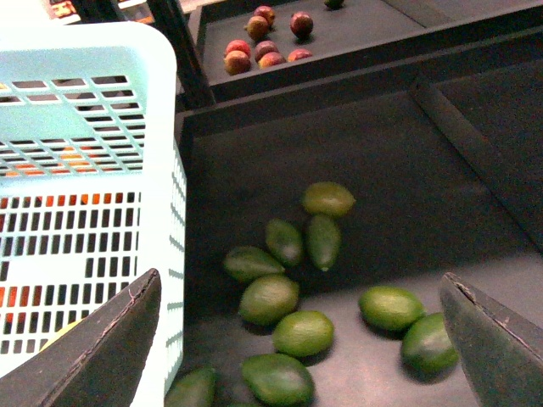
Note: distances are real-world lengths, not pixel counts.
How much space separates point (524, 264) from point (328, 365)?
30.4 centimetres

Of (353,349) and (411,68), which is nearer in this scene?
(353,349)

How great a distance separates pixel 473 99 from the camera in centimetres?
74.0

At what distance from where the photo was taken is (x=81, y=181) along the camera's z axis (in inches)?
15.88

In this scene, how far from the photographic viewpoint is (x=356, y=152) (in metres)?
0.678

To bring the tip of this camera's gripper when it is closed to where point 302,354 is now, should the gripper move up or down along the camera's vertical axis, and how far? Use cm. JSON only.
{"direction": "down", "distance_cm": 14.9}

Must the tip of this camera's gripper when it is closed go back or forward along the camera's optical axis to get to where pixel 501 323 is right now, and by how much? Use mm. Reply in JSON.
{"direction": "back", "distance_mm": 25}

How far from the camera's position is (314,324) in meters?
0.398

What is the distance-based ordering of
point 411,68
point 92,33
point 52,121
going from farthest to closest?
point 411,68, point 52,121, point 92,33

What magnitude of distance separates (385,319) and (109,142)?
36.0 centimetres

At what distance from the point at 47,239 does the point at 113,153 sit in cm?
15.0

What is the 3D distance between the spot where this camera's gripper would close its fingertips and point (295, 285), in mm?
369

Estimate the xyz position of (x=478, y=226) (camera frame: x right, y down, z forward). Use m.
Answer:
(0.315, 0.029, 0.512)

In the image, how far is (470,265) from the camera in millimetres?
468

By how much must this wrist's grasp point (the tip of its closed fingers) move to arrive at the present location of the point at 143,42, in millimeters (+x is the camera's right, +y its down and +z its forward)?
(-92, -130, 119)

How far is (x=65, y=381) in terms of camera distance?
2.39 inches

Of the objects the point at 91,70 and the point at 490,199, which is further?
the point at 490,199

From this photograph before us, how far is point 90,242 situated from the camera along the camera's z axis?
15.51 inches

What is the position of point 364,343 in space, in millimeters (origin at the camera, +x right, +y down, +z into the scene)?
(112, 166, 409)

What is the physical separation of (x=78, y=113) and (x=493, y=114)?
29.73 inches

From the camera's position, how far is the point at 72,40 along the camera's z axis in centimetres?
22.2

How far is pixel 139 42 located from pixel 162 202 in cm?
11.1

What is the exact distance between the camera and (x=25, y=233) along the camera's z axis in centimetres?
39.7

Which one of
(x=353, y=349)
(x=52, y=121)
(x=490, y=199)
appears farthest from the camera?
(x=490, y=199)

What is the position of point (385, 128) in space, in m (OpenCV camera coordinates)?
(0.243, -0.169, 0.720)

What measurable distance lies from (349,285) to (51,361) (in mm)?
442

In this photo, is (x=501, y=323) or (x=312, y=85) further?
(x=312, y=85)
